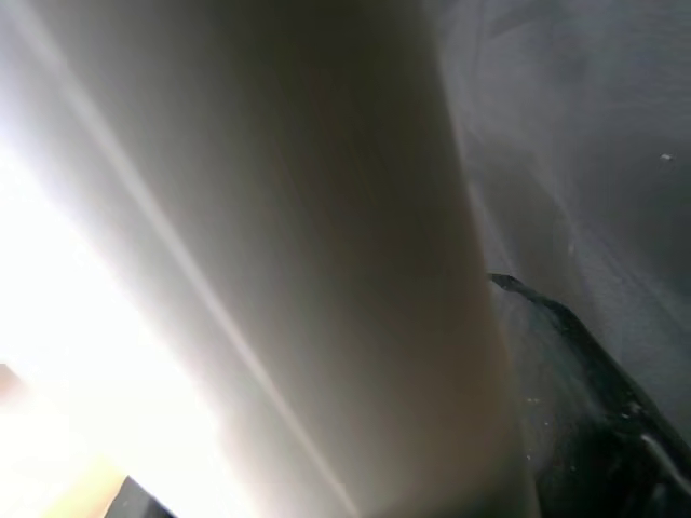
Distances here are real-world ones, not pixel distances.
As the crow flies, point 585,358 to point 219,304 is 5 centimeters.
The camera sees point 326,289 at a depth of 6 centimeters.
Point 286,297 appears at a camera distance of 6 centimeters.
The real-world distance between point 257,273 and point 326,289 is approximately 1 centimeter.
The distance from the camera to point 336,356 is 6 centimeters.
